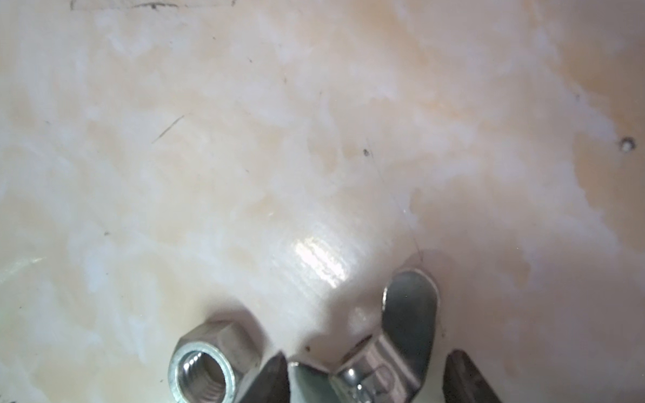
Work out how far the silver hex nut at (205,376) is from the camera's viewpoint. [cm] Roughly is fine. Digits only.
12
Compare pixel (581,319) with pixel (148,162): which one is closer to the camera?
pixel (581,319)
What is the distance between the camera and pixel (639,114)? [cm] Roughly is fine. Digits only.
8
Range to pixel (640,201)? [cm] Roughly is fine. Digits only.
8
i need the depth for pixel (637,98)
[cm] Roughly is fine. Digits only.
8
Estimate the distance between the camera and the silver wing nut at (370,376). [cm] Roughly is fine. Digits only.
10
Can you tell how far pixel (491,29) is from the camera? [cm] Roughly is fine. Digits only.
9
